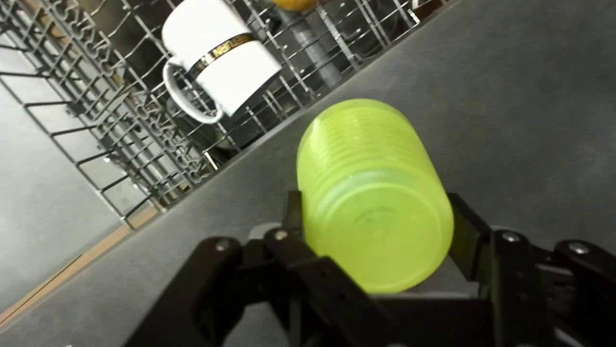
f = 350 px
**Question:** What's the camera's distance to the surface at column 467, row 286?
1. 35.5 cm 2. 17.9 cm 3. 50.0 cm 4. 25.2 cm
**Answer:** 4.

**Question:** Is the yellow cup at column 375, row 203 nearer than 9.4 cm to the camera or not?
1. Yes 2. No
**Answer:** 2.

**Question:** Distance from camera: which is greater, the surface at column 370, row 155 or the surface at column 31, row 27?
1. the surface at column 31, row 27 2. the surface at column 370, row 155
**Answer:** 1.

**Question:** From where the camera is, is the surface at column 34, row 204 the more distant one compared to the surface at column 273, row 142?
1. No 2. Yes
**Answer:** 2.

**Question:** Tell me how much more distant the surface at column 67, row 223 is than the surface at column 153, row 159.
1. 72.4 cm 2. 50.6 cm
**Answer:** 1.

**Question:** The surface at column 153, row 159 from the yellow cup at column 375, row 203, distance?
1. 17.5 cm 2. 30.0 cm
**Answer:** 2.

